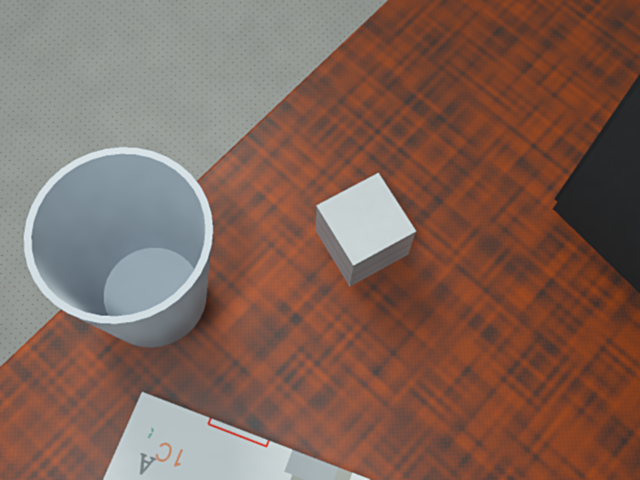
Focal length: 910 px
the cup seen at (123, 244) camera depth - 0.478 m
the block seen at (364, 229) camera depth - 0.461 m
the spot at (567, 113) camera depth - 0.527 m
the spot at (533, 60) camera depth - 0.539 m
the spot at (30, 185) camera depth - 1.476 m
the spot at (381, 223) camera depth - 0.463 m
